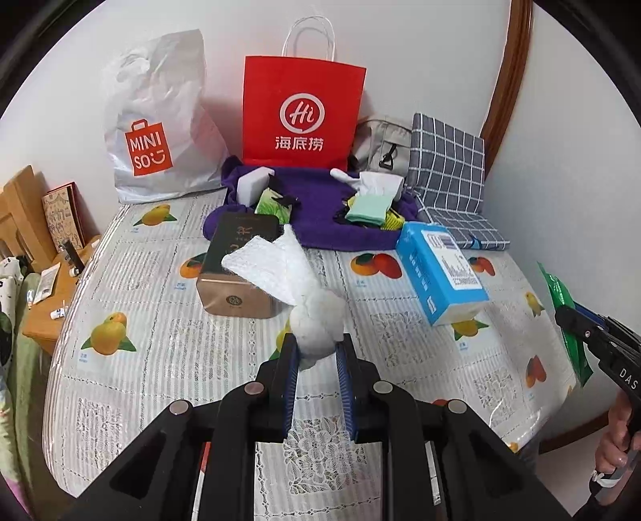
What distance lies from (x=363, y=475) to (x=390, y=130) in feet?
1.953

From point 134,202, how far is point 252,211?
267 millimetres

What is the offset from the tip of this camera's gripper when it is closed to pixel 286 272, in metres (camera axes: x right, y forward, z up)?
(-0.017, 0.012, 0.038)

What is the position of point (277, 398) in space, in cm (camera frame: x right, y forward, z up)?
(-1.2, 7.2, -3.8)

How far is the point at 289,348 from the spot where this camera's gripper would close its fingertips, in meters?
0.031

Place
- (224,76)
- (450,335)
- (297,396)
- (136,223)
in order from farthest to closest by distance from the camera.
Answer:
(224,76)
(136,223)
(450,335)
(297,396)

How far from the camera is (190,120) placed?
29.2 cm

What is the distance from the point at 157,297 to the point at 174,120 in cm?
27.3

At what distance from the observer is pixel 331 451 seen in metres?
0.192

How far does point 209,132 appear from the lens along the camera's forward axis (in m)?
0.356

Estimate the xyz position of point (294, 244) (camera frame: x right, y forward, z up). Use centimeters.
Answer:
(-1.4, 15.6, 2.2)

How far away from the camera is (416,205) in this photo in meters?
0.461

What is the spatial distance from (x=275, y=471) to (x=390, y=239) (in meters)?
0.354

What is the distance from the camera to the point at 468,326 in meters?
0.315

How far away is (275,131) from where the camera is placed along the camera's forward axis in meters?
0.412

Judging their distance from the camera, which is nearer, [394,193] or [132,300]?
[132,300]

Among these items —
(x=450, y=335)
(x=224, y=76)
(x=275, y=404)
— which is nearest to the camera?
(x=275, y=404)

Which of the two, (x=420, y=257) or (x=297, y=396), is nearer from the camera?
(x=297, y=396)

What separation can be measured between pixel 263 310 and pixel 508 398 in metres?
0.357

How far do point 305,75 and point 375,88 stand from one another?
23.4cm

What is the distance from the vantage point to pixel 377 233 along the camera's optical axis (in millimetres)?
368

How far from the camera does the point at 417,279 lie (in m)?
0.339

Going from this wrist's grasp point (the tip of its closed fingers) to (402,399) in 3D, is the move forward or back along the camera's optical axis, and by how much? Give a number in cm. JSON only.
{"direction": "back", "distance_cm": 6.3}

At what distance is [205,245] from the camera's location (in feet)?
1.122

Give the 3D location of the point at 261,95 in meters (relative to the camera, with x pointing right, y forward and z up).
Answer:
(-0.100, 0.351, 0.334)

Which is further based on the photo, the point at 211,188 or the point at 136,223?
the point at 211,188

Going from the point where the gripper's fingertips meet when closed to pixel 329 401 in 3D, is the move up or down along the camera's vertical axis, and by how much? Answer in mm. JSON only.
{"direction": "down", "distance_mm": 89}
